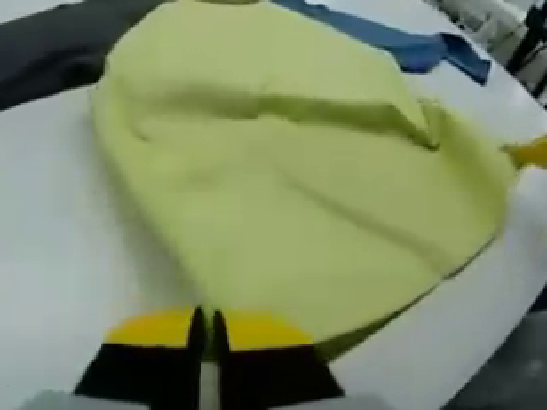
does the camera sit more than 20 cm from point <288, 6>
yes
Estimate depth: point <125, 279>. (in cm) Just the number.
17.6
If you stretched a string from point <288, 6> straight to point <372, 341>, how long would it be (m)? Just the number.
0.411
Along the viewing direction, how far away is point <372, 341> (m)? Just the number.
0.201
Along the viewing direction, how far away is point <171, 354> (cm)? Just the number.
8.6
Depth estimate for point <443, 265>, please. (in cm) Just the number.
24.7
